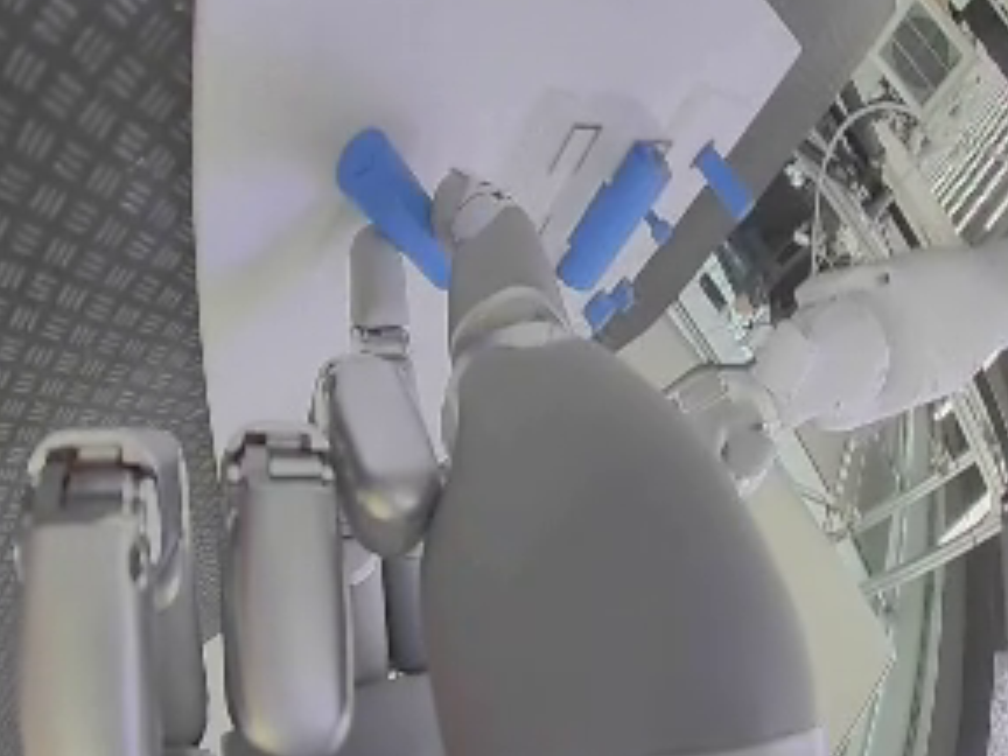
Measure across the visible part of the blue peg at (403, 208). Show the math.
Real size ≈ 1.6 cm
Edge pixels: (378, 229), (426, 189)
Apparent size = sqrt((426 - 378)^2 + (229 - 189)^2) = 62 px
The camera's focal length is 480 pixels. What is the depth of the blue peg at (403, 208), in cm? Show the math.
Depth = focal length * real size / apparent size = 480 * 1.6 / 62 = 12.4 cm
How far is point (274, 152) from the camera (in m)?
0.10
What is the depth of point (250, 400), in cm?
16.2
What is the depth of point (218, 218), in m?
0.10
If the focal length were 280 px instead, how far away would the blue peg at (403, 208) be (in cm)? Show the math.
Depth = focal length * real size / apparent size = 280 * 1.6 / 62 = 7.2 cm
